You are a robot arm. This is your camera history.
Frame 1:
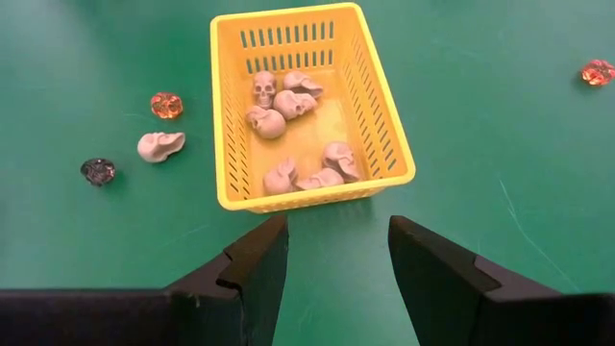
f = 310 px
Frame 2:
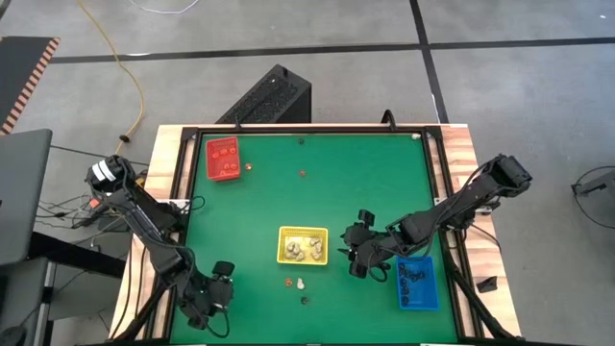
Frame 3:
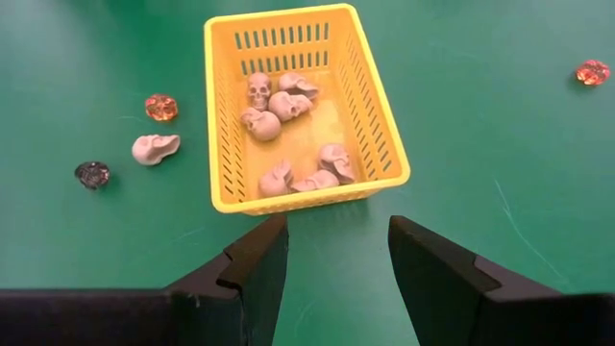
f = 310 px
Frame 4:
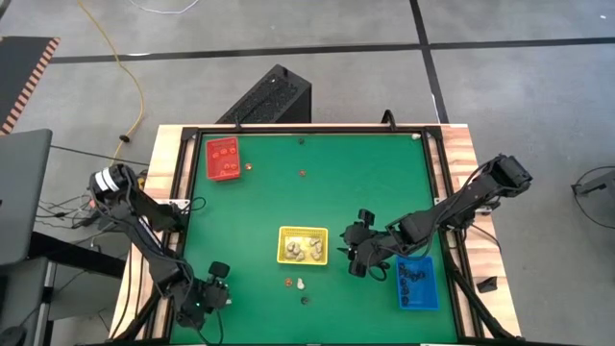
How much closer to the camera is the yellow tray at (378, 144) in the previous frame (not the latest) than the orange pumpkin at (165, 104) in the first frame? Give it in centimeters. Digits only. 4.6
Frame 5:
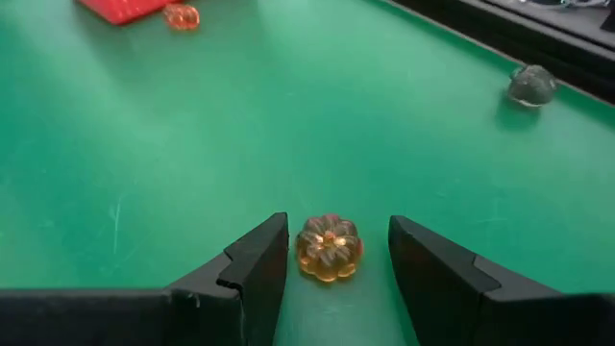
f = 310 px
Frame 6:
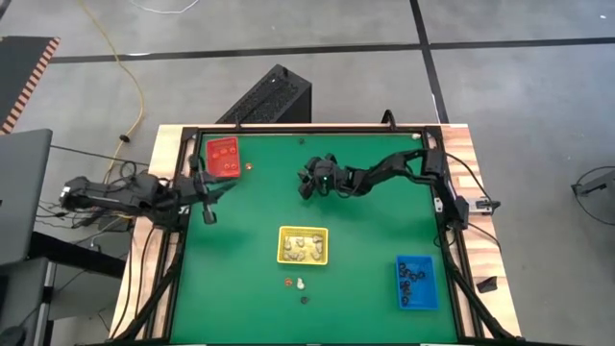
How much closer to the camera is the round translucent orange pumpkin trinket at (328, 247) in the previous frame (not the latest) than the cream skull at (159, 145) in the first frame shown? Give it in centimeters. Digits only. 12.8
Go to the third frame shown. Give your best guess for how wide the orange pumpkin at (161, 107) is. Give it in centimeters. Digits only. 2.4
